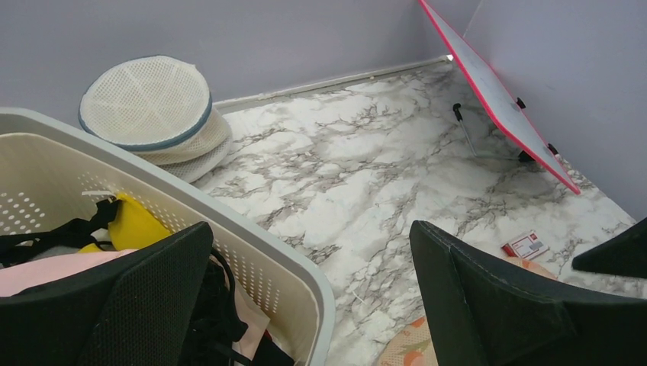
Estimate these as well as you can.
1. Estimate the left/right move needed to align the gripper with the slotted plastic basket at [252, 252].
5.6 cm left
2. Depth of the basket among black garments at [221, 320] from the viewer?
27.9 cm
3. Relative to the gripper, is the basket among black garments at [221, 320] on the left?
yes
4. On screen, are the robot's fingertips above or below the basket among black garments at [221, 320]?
above
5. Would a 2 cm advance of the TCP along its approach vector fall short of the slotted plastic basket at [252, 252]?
yes
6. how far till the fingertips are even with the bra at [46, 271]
4.6 cm
